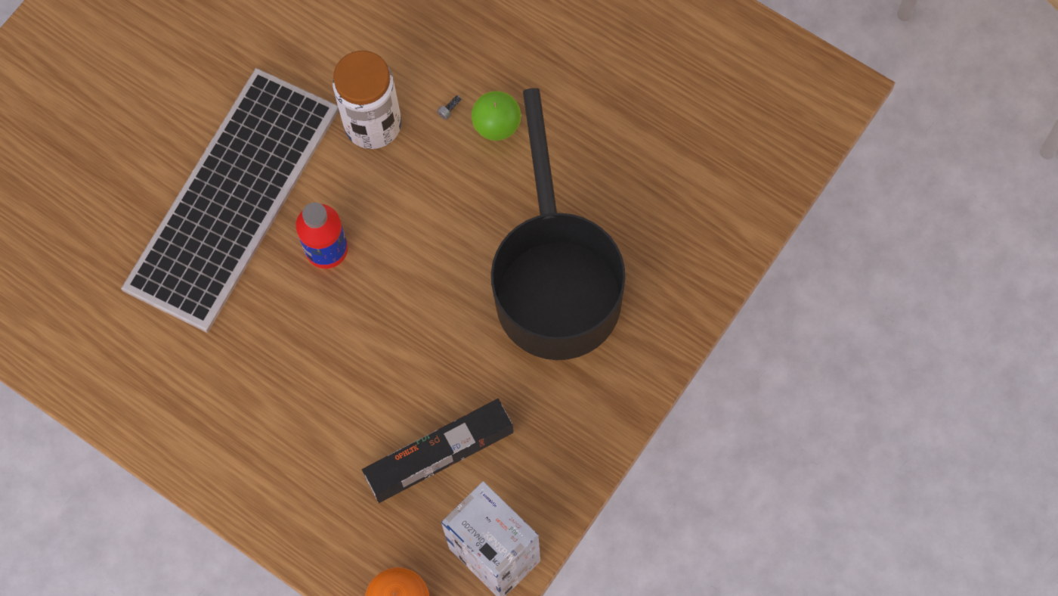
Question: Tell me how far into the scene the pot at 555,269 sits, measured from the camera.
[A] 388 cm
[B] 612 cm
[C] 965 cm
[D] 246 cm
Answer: D

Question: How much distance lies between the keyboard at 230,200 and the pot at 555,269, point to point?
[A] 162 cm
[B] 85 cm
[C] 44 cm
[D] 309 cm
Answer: C

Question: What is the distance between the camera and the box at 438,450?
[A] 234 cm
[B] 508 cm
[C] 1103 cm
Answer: A

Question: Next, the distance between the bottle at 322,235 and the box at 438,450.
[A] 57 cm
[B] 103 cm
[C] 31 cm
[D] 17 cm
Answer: C

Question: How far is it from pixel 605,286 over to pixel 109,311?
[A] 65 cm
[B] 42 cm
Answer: A

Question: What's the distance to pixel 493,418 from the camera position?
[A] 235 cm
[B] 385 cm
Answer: A

